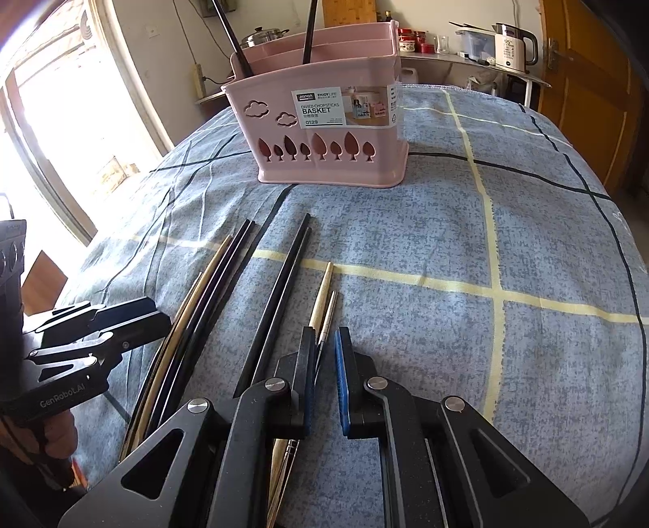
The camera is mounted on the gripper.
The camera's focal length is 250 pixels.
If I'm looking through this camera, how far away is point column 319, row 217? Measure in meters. 0.187 m
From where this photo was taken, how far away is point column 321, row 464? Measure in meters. 0.093 m
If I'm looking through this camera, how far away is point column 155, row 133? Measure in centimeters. 99.5 cm
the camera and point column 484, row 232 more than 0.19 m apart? no
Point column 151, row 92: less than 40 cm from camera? no
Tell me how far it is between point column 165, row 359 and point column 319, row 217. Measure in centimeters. 15.4 cm
